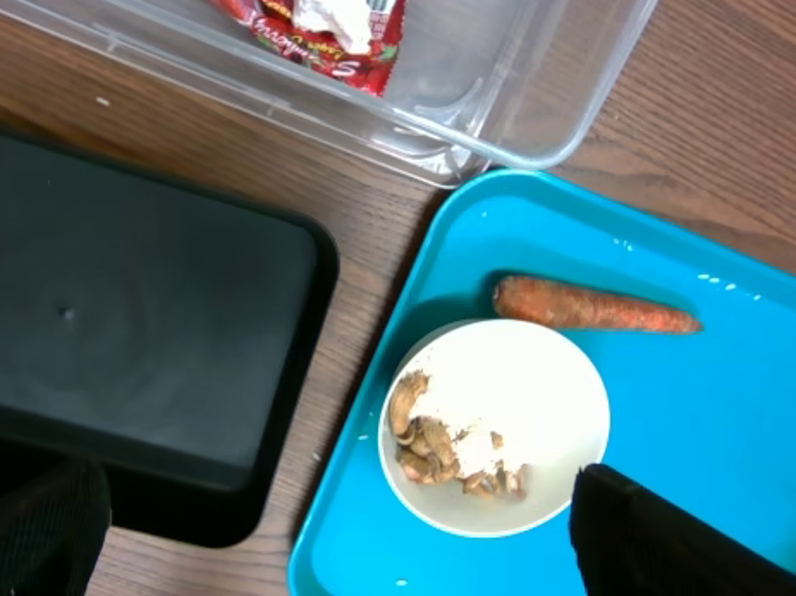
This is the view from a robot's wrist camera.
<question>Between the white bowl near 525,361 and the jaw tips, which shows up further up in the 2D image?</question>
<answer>the white bowl near 525,361</answer>
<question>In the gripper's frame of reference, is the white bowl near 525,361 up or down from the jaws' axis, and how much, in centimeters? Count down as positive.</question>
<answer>9.7</answer>
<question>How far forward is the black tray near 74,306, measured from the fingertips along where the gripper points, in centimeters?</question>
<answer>20.2</answer>
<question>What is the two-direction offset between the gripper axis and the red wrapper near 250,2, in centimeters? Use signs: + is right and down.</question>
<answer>(-4.1, -7.8)</answer>
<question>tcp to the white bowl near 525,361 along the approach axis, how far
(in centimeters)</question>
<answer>18.4</answer>
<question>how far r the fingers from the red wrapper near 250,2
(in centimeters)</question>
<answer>22.5</answer>
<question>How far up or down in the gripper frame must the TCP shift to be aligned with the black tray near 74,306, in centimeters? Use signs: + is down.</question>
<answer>7.3</answer>
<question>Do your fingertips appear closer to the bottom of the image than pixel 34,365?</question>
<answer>yes</answer>
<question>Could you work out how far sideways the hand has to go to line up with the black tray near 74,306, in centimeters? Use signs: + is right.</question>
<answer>-14.8</answer>
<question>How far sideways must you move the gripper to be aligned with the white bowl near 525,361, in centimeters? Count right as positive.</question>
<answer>9.9</answer>
